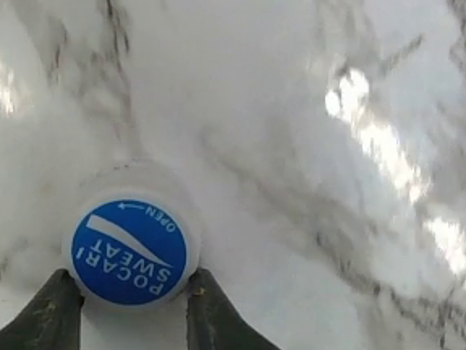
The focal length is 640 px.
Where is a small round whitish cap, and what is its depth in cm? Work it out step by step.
Position in the image: (133, 237)
Endpoints: (109, 170), (154, 304)
Size in the image = √((154 - 109)² + (304 - 170)²) = 141 px
Actual size ≈ 3.1 cm
Depth = focal length · actual size / size in the image = 640 · 3.1 / 141 = 14.1 cm
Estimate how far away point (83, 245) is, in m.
0.132
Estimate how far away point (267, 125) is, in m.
0.138
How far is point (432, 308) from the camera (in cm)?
15.1
